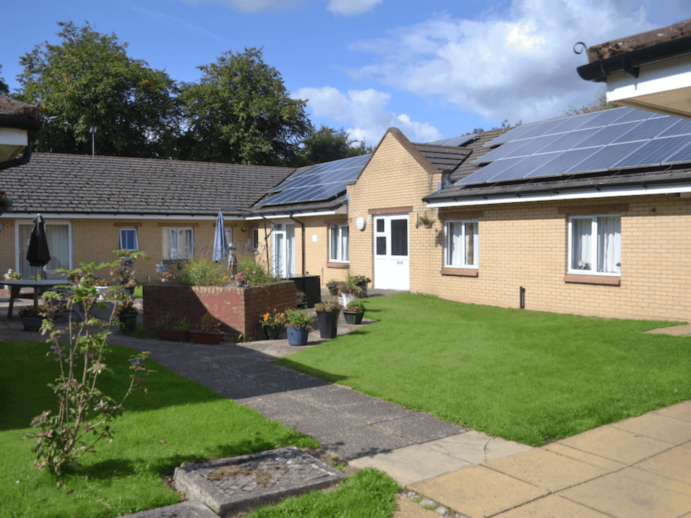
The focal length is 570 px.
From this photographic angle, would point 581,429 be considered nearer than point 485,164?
Yes

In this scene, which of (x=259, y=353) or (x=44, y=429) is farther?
(x=259, y=353)

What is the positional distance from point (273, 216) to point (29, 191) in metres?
9.15

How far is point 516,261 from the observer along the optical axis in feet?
47.1

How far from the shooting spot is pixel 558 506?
405 cm

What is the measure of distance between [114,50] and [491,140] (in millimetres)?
31575

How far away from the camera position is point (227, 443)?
526cm

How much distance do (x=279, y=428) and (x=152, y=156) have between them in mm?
37652

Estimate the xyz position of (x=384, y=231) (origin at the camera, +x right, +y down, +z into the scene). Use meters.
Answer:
(1.23, -0.87, 18.34)

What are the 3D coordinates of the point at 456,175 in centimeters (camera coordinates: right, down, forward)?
(321, -242, 1672)

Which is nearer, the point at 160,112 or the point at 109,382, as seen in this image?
the point at 109,382

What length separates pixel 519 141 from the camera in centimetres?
1725

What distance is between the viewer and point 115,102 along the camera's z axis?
118 feet

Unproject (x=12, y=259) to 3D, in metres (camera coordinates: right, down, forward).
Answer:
(-11.98, 0.01, 20.28)

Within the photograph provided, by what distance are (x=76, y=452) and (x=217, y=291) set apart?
6.98 meters

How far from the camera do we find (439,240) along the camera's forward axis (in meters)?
16.4

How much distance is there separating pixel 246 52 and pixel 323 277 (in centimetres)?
2734

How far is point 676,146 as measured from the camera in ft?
38.3

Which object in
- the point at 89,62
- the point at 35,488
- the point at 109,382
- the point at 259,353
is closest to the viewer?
the point at 35,488

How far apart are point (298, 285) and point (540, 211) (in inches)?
243

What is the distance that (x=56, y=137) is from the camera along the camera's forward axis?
35.5 m

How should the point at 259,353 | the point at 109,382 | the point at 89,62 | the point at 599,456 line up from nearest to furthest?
the point at 599,456
the point at 109,382
the point at 259,353
the point at 89,62

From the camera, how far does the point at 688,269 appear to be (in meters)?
11.1
